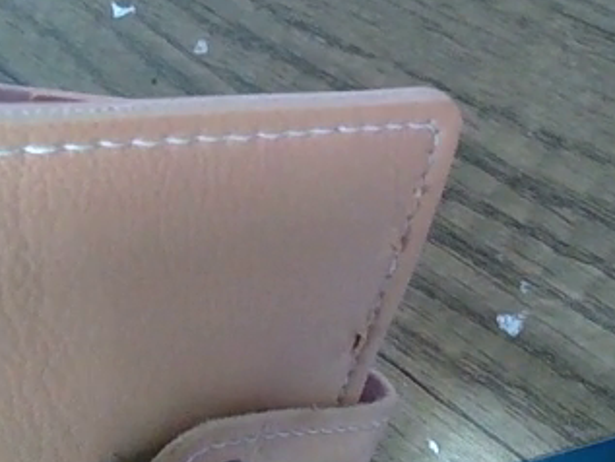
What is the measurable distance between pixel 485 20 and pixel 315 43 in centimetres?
3.9

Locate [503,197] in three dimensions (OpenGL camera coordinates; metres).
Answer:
(0.041, 0.007, -0.158)

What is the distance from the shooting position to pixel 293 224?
0.078 m

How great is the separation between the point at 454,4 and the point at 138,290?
118 mm

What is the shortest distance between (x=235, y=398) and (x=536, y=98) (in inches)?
3.96

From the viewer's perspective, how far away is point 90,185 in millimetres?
66

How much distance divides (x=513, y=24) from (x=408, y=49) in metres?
0.023

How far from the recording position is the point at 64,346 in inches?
2.93

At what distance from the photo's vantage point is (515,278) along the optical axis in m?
0.155

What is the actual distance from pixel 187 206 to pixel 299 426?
0.037 metres

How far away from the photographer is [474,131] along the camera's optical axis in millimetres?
162

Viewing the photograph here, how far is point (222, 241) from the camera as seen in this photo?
0.248ft

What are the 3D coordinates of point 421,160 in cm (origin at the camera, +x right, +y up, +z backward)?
(1.2, 0.8, -8.1)

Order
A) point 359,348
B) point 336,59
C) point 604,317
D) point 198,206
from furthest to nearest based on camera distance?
point 336,59
point 604,317
point 359,348
point 198,206

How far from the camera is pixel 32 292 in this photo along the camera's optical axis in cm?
6.9

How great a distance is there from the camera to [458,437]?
0.511ft

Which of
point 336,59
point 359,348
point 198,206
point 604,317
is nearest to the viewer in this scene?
point 198,206

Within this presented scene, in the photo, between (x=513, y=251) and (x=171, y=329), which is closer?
(x=171, y=329)

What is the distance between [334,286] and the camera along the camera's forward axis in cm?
8.6

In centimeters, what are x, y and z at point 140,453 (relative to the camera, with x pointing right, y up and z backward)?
(-1.9, -2.6, -8.7)

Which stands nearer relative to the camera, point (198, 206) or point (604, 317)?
point (198, 206)

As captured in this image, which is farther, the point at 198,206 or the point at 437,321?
the point at 437,321

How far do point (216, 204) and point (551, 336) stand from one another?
0.330 feet
